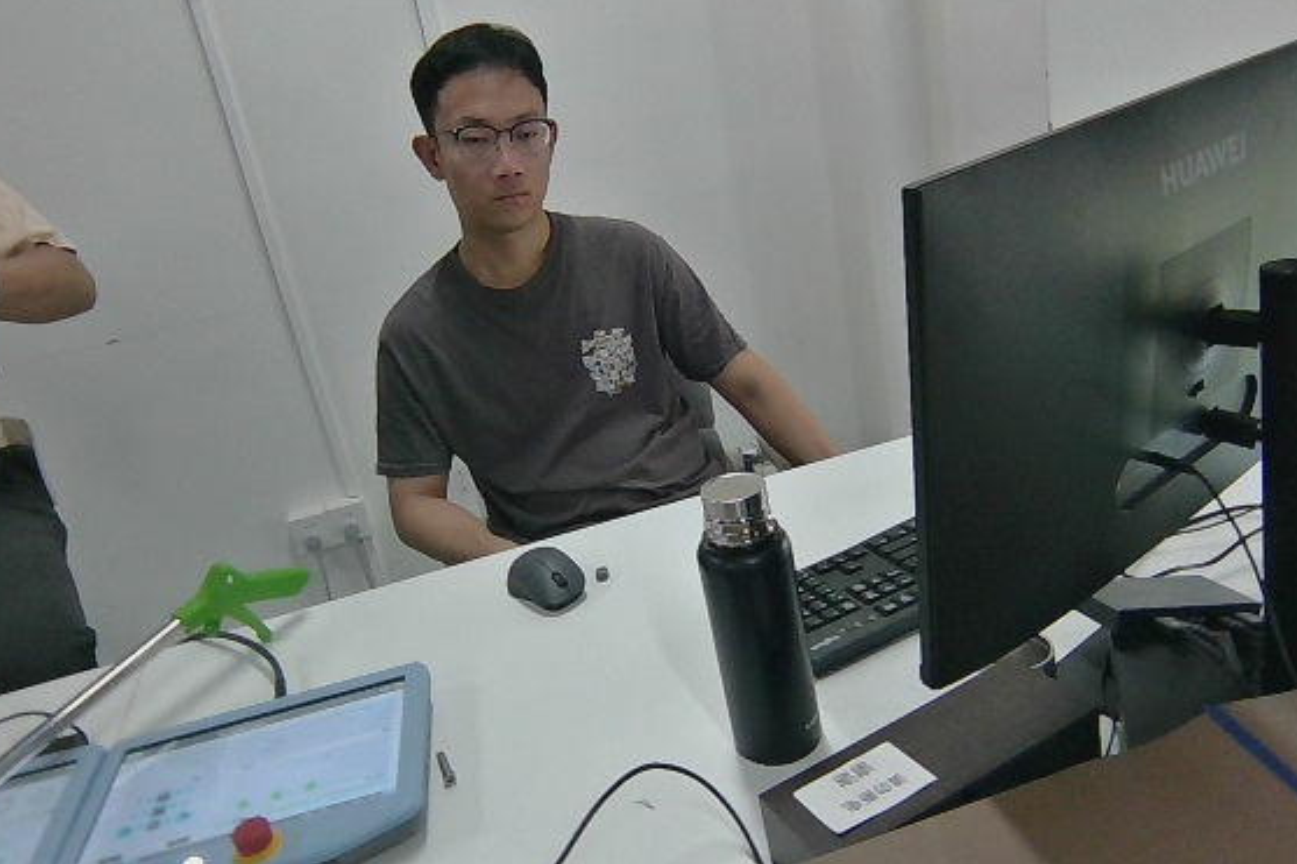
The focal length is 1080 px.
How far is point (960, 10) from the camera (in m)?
1.976
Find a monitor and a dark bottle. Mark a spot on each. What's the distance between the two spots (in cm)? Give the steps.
Monitor: at (1079, 257), depth ≈ 62.2 cm
Dark bottle: at (743, 543), depth ≈ 77.1 cm
Gap in the image plane ≈ 25.5 cm
Depth gap = 77.1 - 62.2 = 14.9 cm
Total distance = √(gap in the image plane² + depth gap²) = √(25.5² + 14.9²) = 29.5 cm
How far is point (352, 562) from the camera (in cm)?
246.7
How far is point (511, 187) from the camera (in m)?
1.430
